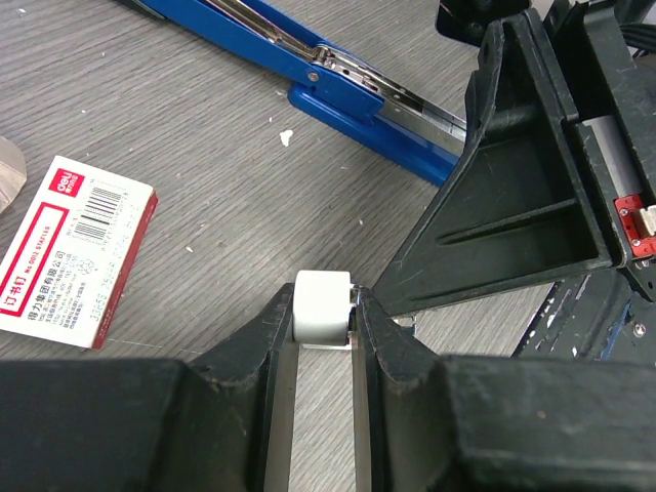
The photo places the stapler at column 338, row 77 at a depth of 212 mm.
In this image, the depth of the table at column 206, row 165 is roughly 199 mm.
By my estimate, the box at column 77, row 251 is 151 mm from the camera.
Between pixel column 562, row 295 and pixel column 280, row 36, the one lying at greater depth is pixel column 562, row 295.
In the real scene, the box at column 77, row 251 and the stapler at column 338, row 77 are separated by 149 mm, point to point.
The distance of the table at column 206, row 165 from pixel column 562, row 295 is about 257 mm.
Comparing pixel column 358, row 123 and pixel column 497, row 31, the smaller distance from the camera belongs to pixel column 497, row 31.
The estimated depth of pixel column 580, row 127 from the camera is 132 mm.
